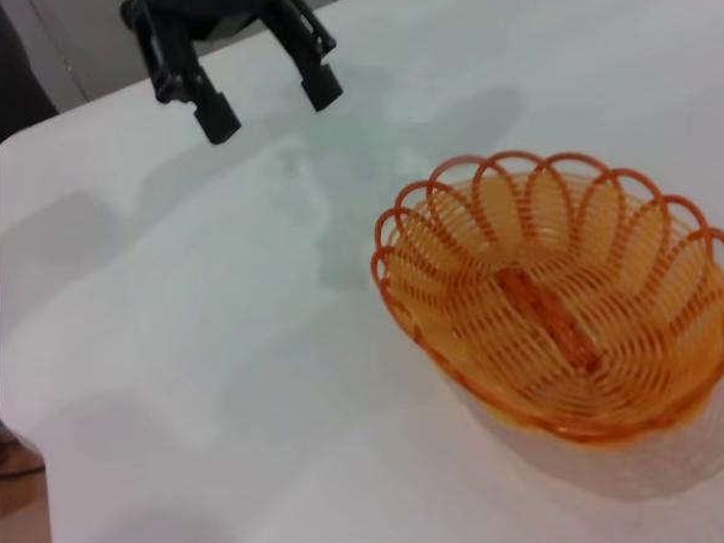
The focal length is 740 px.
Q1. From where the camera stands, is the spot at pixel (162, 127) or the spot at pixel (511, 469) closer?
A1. The spot at pixel (511, 469), I think.

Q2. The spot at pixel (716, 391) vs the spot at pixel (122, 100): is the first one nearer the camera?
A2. yes

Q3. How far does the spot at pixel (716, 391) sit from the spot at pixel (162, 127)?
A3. I'd say 19.3 inches.

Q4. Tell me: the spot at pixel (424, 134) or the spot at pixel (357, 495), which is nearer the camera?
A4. The spot at pixel (357, 495) sits closer.

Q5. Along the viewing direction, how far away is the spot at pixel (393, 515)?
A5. It's 12.4 inches away.

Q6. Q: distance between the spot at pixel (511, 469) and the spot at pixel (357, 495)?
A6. About 2.7 inches.

